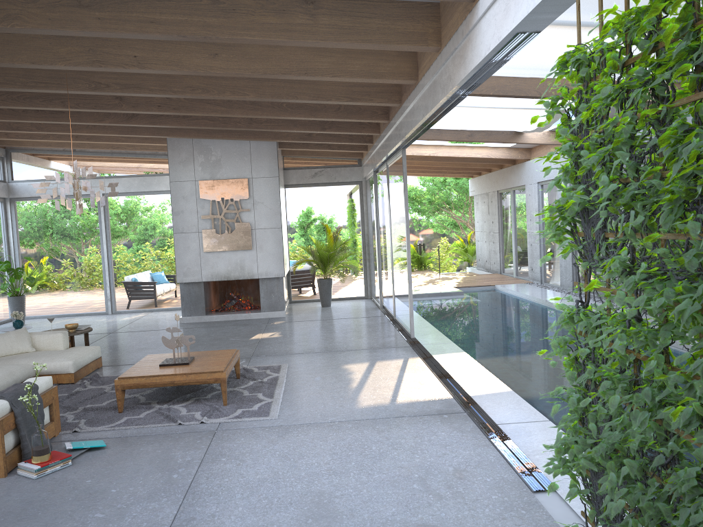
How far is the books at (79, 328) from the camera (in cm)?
854.2
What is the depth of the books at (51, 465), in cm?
447.2
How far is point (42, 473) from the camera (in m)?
4.46
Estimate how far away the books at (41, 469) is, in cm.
448.2
